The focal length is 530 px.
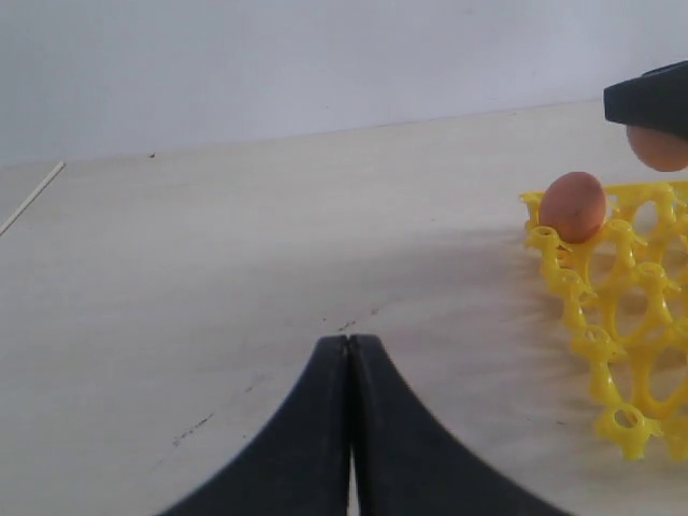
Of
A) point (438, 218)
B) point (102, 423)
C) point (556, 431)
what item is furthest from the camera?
point (438, 218)

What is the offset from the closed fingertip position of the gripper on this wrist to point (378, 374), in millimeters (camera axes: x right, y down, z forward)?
(5, -6, -23)

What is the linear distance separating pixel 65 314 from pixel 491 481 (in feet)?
1.409

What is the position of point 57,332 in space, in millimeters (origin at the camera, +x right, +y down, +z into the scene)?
(-216, 75, 406)

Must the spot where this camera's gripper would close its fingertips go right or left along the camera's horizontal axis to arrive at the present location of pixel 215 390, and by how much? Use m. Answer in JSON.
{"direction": "left", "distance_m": 0.082}

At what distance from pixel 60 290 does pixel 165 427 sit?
19.6cm

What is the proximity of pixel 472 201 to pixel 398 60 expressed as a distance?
22.9 cm

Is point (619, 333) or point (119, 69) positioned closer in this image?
point (619, 333)

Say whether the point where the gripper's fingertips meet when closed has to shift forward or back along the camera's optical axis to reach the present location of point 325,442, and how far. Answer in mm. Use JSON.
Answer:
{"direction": "back", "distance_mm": 44}

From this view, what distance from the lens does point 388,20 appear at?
60.9 centimetres

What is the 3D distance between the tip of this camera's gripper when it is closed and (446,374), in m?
0.226

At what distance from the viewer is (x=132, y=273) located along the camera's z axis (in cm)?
45.7

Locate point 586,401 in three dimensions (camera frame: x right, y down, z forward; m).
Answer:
(0.139, 0.095, 0.303)

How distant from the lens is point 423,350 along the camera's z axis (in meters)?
0.347

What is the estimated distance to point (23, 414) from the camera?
0.342 metres

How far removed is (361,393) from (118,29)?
61.6 cm

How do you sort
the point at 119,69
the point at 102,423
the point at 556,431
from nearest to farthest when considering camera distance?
1. the point at 556,431
2. the point at 102,423
3. the point at 119,69

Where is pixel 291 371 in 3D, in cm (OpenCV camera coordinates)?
(-3.3, 8.9, 34.5)

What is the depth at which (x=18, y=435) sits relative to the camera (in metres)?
0.328

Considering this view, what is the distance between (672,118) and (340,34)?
44.0cm

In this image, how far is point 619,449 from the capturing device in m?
0.270

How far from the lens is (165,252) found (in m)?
0.481

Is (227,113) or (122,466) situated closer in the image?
(122,466)

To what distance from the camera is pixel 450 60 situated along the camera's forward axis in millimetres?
641

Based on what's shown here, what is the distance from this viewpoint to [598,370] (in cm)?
28.4

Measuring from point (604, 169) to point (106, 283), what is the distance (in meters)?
0.481

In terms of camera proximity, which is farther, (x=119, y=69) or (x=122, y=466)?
(x=119, y=69)
